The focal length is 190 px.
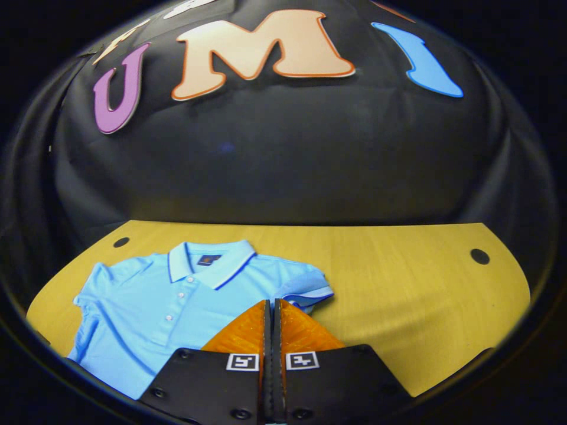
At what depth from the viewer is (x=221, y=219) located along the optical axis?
1.465 feet

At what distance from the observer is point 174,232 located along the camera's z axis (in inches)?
16.92

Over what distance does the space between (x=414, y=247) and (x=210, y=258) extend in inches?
15.19

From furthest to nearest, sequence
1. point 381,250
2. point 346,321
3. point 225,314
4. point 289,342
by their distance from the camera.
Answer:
point 381,250, point 225,314, point 346,321, point 289,342

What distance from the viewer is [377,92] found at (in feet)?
0.799

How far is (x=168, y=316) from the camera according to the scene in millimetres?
186

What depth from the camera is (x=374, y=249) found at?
303 mm

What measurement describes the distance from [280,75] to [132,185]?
491mm

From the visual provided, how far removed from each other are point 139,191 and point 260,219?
1.195ft

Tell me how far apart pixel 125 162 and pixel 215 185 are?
0.298 m

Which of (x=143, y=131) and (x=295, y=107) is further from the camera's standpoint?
(x=143, y=131)

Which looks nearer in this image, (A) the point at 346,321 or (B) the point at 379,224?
(A) the point at 346,321

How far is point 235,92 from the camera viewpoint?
0.921 ft

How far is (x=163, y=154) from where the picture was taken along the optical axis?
1.170 feet

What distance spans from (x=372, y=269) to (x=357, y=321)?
0.108 m

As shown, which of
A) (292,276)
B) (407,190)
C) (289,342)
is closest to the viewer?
(289,342)

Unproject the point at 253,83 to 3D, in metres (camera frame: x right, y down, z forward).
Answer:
(-0.052, -0.272, 0.269)

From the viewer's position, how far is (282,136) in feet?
1.049

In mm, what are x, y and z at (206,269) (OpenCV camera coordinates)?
(-127, 107, 281)

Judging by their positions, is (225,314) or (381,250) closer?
(225,314)

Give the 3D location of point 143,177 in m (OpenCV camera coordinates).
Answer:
(-0.367, -0.108, 0.392)

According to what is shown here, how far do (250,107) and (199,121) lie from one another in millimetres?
111

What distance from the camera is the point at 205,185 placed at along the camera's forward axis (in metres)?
0.394
